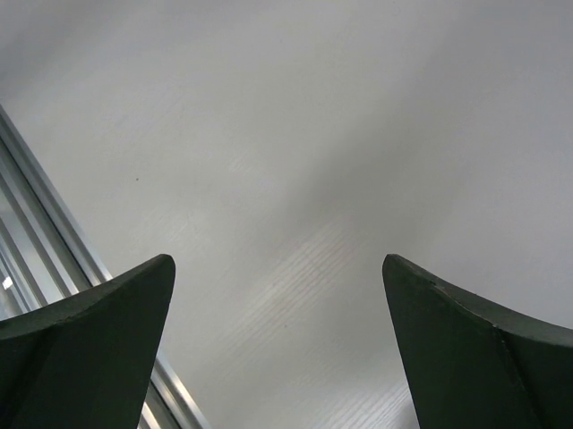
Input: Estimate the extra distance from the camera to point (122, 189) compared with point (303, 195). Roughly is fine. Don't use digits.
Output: six centimetres
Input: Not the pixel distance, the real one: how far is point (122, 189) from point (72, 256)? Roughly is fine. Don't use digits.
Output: ten centimetres
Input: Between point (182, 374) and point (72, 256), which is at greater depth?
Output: point (72, 256)
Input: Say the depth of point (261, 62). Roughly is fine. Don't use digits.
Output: thirty-eight centimetres
